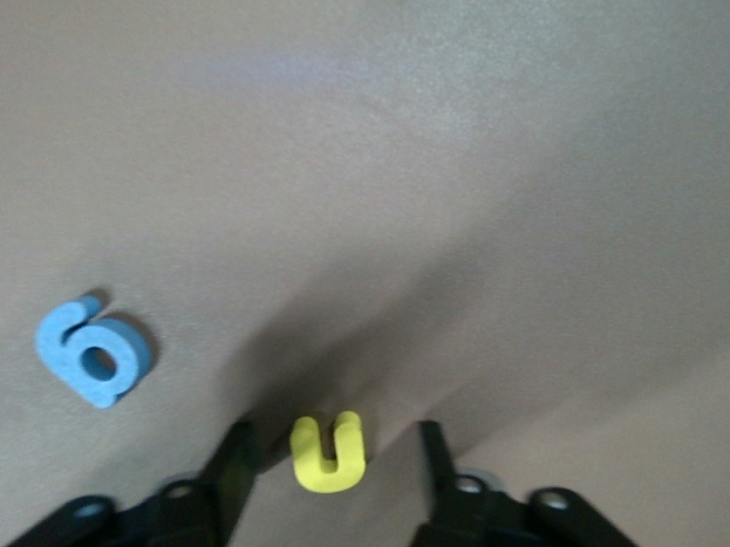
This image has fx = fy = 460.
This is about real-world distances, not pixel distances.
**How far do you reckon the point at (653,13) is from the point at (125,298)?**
About 18.2 cm

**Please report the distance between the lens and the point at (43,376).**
About 14.6 cm

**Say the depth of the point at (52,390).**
About 14.7 cm

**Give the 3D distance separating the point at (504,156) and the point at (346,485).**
About 11.5 cm

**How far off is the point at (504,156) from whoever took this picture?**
About 13.8 cm

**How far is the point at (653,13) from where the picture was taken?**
About 13.2 cm

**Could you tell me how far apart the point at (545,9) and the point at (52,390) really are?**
About 19.4 cm

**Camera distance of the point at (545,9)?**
About 13.1 cm

